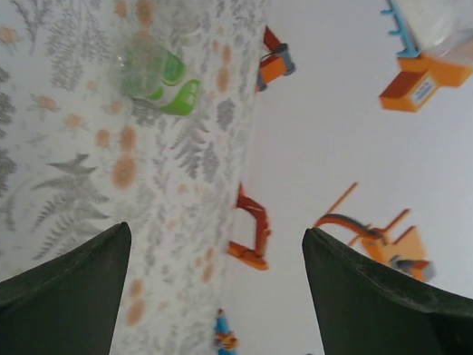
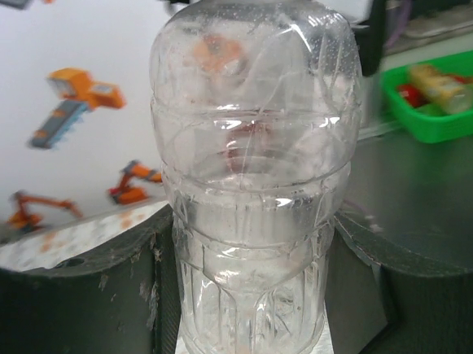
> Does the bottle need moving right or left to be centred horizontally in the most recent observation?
left
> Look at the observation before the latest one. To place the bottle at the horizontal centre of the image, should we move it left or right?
right
